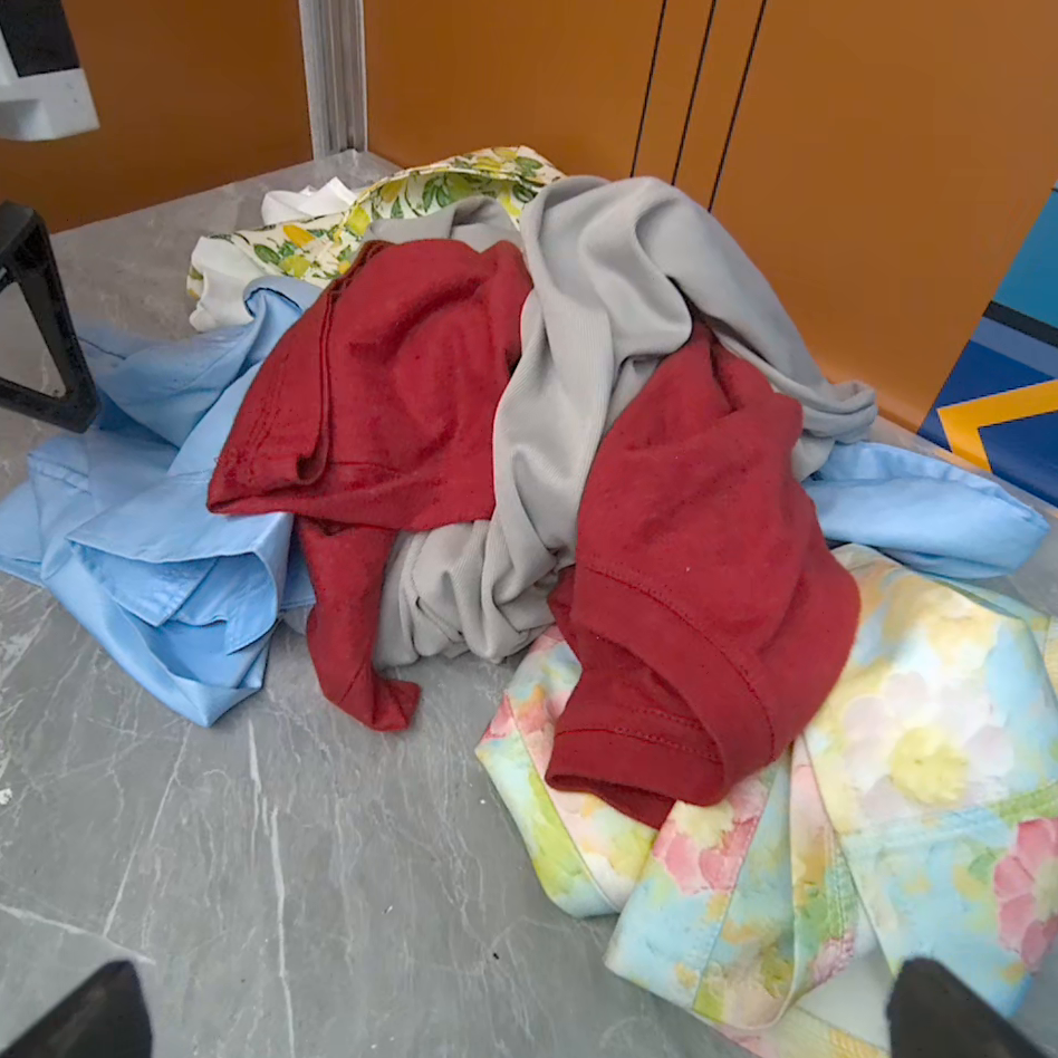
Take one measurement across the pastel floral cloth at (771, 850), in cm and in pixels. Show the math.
Actual size ~ 15.5 cm
Endpoints: (683, 1006), (929, 576)
Size in the image = sqrt((929 - 683)**2 + (1006 - 576)**2) = 495 px
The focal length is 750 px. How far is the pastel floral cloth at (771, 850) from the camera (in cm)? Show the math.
Distance = focal length * actual size / size in the image = 750 * 15.5 / 495 = 23.5 cm
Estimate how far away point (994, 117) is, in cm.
42.9
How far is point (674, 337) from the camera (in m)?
0.266
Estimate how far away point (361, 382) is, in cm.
30.2
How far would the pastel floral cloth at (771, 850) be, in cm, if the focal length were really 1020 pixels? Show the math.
Distance = focal length * actual size / size in the image = 1020 * 15.5 / 495 = 31.9 cm
